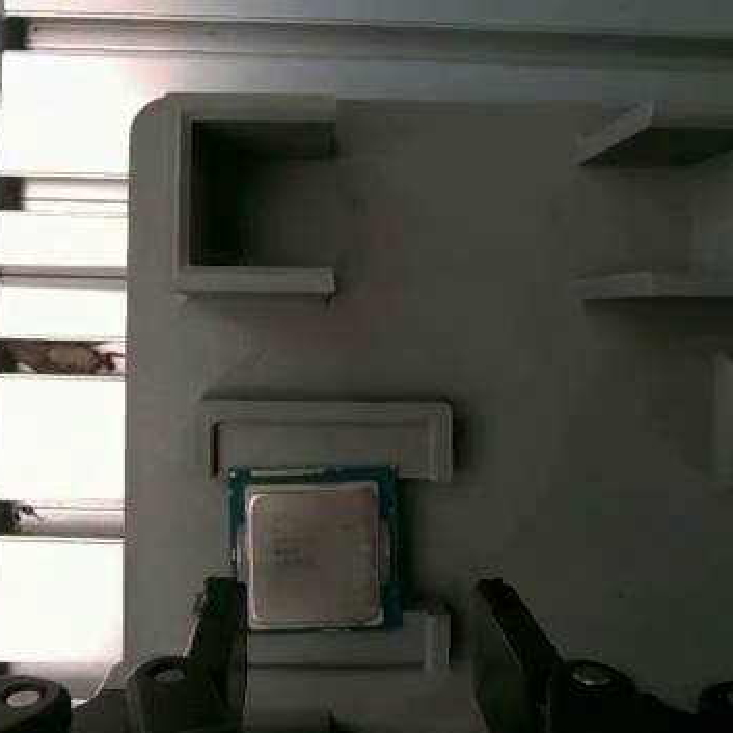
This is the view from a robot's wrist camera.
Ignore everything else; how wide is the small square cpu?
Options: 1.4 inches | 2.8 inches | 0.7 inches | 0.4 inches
1.4 inches
